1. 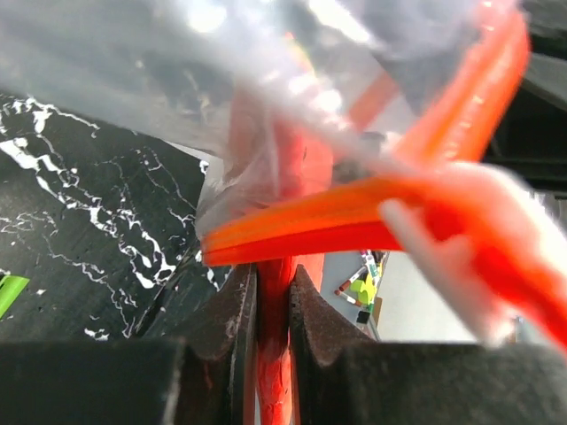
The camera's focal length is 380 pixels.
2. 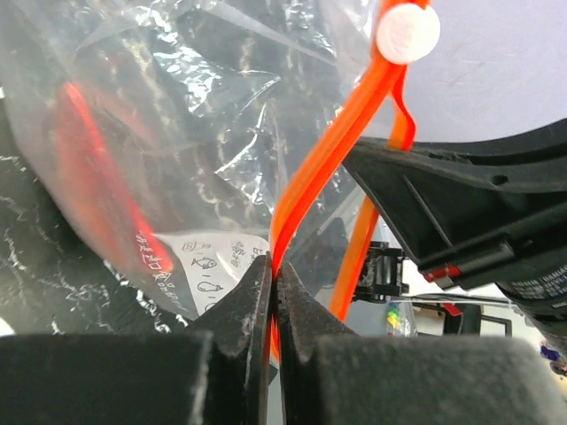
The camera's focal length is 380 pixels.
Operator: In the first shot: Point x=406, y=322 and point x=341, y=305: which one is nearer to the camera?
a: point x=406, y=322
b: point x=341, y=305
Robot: b: point x=341, y=305
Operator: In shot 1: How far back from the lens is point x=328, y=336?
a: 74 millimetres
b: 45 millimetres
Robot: a: 74 millimetres
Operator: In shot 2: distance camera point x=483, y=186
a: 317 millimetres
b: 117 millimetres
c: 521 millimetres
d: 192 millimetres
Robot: d: 192 millimetres
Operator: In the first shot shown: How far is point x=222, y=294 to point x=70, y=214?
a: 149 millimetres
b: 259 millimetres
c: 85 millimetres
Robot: b: 259 millimetres
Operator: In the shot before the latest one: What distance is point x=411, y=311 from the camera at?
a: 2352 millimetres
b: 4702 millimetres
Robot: a: 2352 millimetres
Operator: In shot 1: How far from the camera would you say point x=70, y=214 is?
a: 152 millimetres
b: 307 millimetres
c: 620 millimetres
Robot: b: 307 millimetres
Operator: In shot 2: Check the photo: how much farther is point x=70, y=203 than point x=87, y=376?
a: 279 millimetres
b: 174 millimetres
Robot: a: 279 millimetres
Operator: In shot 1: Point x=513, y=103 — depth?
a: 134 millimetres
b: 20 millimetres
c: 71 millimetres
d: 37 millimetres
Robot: a: 134 millimetres
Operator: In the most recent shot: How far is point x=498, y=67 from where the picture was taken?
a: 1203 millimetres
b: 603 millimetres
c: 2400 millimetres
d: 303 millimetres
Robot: b: 603 millimetres
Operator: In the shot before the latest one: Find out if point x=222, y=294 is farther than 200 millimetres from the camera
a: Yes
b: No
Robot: b: No
